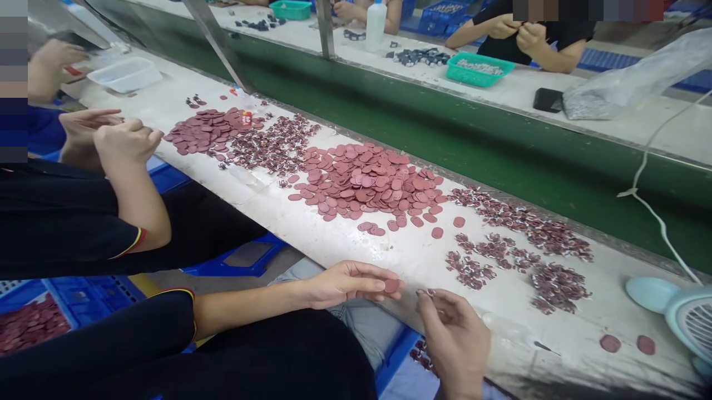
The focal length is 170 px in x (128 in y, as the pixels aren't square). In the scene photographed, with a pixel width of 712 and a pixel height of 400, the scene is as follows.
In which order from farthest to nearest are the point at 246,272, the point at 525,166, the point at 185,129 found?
1. the point at 246,272
2. the point at 185,129
3. the point at 525,166

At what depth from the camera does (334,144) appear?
505 millimetres

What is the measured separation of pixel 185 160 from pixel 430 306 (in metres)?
0.76

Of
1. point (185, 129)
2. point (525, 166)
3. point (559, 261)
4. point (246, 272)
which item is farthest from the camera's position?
point (246, 272)

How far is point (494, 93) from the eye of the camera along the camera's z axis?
60.5 centimetres

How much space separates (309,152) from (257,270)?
37.28 inches

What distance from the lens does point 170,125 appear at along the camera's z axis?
1.843 feet

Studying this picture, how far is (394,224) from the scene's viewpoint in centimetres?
39.7

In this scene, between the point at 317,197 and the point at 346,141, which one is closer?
the point at 317,197

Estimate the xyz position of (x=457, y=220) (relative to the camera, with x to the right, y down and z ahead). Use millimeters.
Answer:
(247, 50, 402)

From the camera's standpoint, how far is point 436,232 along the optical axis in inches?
15.28

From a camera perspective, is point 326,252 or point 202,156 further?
point 202,156

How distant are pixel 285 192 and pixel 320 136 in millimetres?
258

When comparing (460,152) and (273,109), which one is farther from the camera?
(273,109)

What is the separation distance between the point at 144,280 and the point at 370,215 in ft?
6.15

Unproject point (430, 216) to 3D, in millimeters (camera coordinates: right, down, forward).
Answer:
(185, 39, 407)

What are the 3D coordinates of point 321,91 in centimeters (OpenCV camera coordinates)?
(-10.7, -55.0, 63.7)

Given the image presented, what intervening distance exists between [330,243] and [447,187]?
1.104ft

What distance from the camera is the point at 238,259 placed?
1062mm

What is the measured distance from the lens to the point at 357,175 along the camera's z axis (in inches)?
16.05

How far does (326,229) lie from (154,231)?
398mm

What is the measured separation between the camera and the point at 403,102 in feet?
1.98

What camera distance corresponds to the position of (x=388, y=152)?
0.48 metres
